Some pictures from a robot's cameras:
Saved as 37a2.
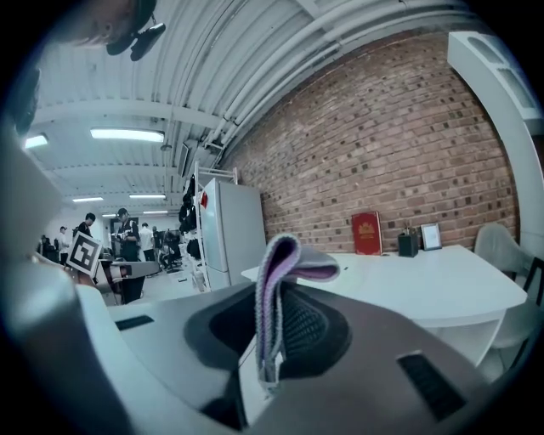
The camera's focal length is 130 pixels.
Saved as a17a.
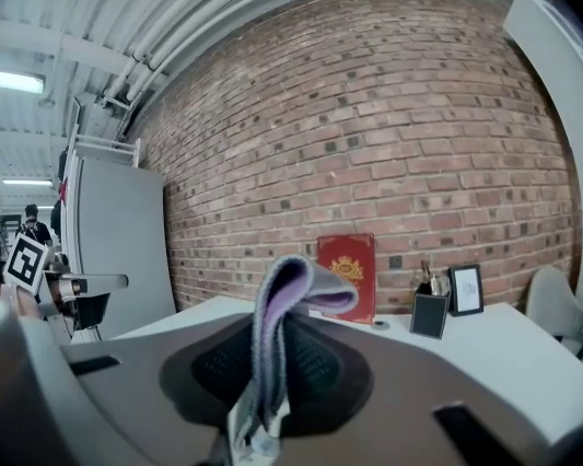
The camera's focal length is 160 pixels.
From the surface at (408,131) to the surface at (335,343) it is 26.4 inches.
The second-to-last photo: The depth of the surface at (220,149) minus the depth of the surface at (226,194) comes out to 37.6 inches.
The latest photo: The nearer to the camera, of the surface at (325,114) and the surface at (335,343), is the surface at (335,343).
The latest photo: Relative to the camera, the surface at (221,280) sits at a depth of 30.5 inches.
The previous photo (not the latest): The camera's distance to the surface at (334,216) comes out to 36.9 inches.
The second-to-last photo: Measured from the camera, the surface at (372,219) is 26.7 inches away.
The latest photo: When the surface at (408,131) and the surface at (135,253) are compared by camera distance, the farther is the surface at (135,253).
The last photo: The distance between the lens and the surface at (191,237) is 33.6 inches.
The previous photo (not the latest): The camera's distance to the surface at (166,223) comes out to 143.1 inches.
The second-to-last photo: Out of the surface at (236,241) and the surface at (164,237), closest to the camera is the surface at (236,241).
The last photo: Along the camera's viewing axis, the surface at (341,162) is 21.4 inches out.
